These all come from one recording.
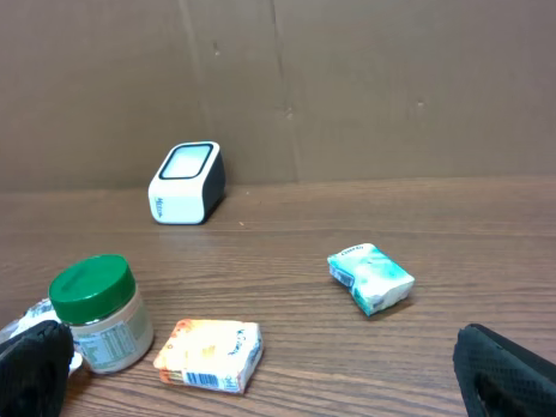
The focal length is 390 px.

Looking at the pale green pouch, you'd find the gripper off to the left in this shot.
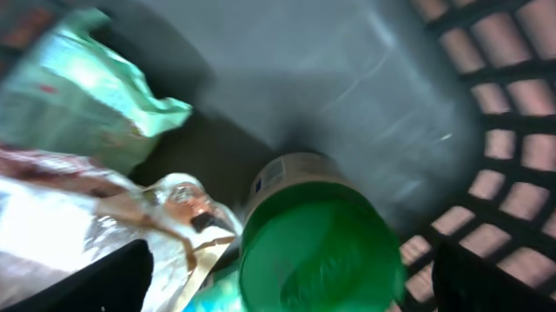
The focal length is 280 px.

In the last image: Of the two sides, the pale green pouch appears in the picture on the left.
